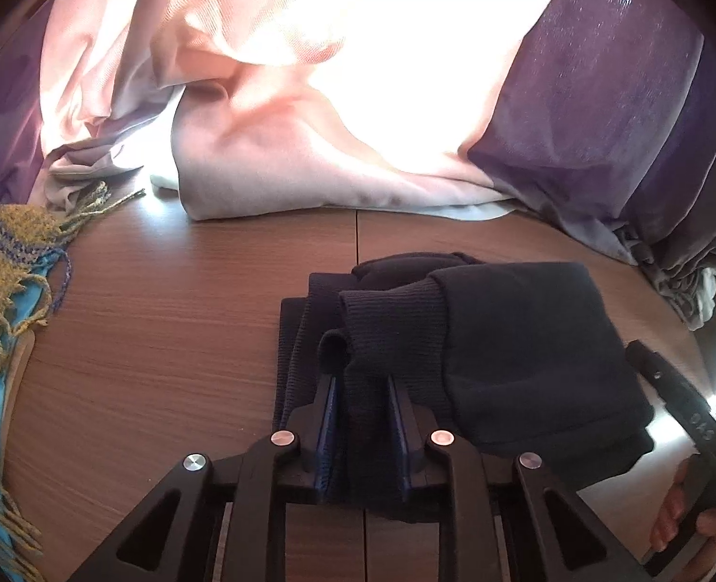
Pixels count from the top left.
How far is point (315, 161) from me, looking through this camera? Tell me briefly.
About 0.236m from the camera.
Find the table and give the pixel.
(172, 319)
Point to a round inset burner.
This photo doesn't show any round inset burner.
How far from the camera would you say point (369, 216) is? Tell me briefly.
Maybe 0.272m.
